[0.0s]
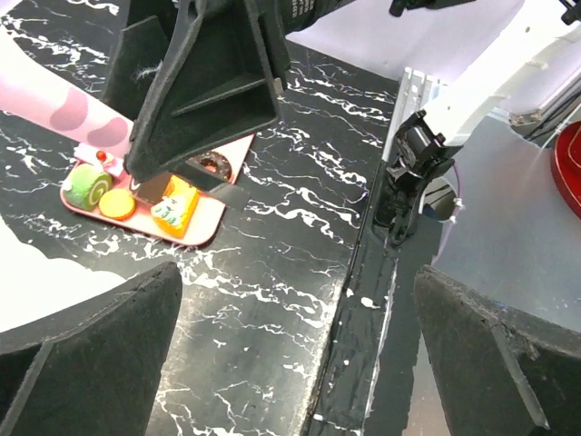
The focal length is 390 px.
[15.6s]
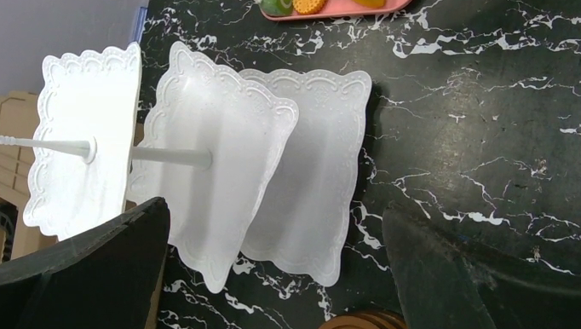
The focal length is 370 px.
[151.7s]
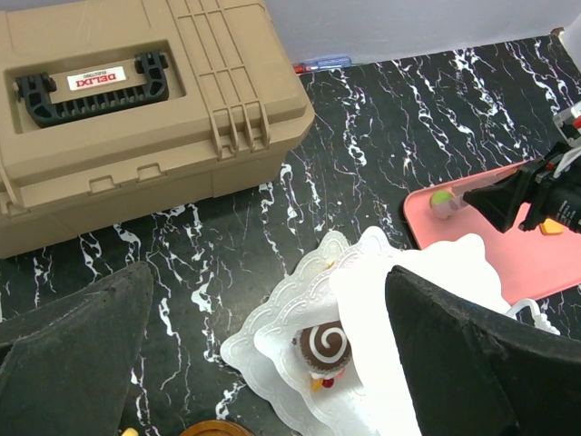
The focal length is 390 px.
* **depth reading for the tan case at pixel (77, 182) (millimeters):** 384
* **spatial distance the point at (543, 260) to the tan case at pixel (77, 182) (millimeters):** 690
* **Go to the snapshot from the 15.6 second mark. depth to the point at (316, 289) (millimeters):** 448
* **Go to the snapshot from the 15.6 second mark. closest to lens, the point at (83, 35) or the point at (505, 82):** point at (505, 82)
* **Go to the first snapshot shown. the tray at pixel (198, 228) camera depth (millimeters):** 565
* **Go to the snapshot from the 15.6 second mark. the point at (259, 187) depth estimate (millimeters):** 328
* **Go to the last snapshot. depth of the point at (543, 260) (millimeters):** 653
